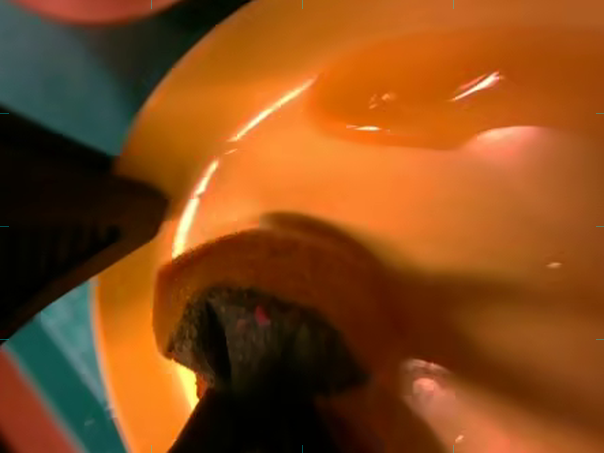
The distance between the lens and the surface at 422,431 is 3.9 in.
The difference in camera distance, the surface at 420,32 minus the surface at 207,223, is -1.4 in.
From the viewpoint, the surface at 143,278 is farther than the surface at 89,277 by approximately 1.0 in.
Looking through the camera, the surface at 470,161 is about 3.4 in away.
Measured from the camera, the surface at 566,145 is 3.1 in away.
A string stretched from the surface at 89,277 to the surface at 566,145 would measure 3.9 in.
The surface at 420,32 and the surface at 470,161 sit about 1.0 in from each other.
